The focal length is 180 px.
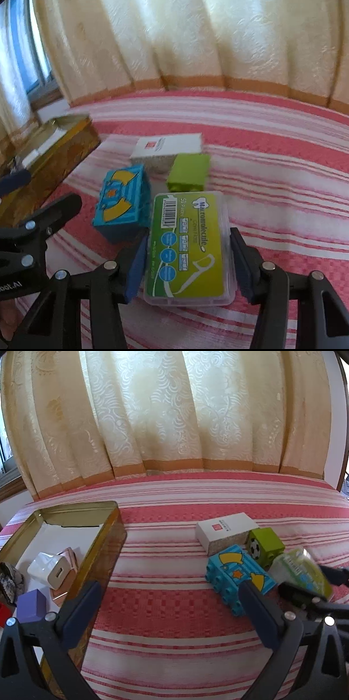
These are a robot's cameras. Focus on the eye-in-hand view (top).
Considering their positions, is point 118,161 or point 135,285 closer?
point 135,285

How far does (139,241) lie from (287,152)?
0.644ft

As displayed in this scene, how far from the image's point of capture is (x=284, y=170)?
166 mm

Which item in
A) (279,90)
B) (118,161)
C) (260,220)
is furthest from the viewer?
(279,90)

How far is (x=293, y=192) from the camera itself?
5.64 inches

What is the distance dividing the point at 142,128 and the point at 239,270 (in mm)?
258

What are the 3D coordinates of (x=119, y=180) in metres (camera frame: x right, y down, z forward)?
(-0.049, 0.004, 0.152)

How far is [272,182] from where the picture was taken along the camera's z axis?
158 millimetres

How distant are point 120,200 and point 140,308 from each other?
85mm

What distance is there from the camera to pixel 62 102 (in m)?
0.637

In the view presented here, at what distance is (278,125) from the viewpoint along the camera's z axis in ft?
0.767

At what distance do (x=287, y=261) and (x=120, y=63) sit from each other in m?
0.530

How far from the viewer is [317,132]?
0.688ft

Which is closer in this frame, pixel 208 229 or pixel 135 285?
pixel 135 285

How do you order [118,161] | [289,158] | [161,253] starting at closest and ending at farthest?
1. [161,253]
2. [289,158]
3. [118,161]

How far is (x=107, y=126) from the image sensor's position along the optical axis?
32.6 centimetres

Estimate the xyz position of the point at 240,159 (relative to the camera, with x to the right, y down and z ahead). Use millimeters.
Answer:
(75, -18, 190)

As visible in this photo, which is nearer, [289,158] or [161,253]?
[161,253]

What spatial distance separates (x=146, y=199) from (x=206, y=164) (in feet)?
0.194

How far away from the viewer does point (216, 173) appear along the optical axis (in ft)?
0.590

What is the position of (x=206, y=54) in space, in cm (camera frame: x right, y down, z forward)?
(6.4, -26.6, 31.4)

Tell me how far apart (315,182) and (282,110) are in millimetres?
188

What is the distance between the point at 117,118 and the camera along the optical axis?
1.144ft
